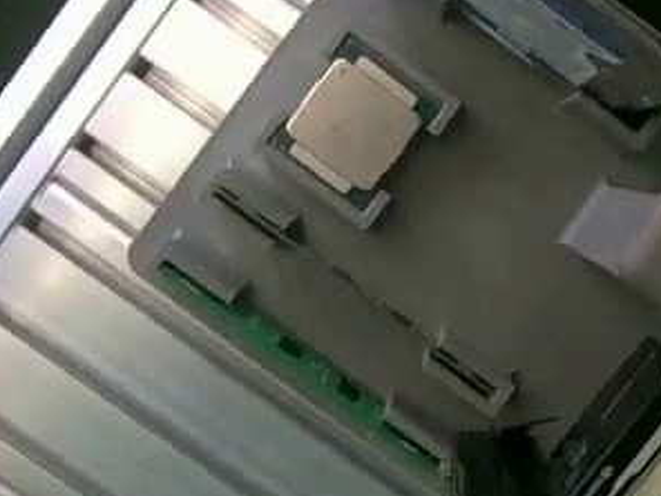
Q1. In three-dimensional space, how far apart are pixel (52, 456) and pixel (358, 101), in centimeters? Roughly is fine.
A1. 20 cm

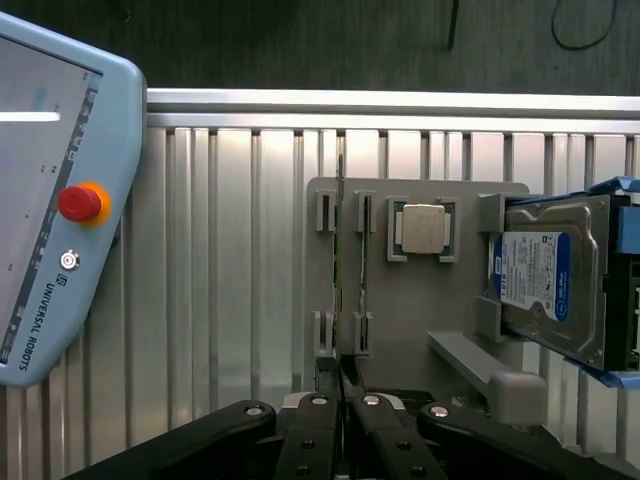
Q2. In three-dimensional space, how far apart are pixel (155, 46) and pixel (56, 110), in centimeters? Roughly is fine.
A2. 103 cm

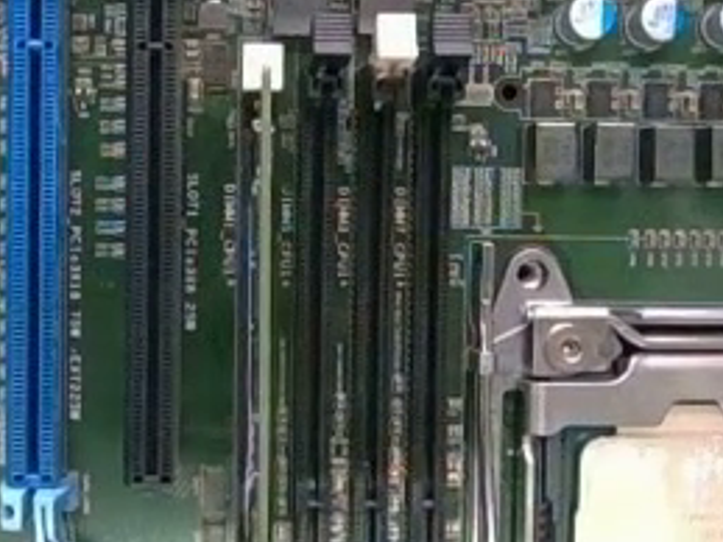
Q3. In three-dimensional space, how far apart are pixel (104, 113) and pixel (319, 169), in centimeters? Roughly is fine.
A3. 4 cm

